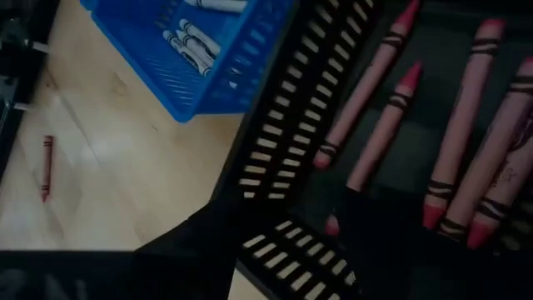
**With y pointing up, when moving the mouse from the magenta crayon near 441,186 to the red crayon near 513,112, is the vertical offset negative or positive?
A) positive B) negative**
A)

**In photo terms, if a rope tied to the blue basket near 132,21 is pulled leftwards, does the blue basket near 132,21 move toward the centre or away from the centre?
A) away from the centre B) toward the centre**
A)

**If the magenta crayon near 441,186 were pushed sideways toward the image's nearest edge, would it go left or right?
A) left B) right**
B)

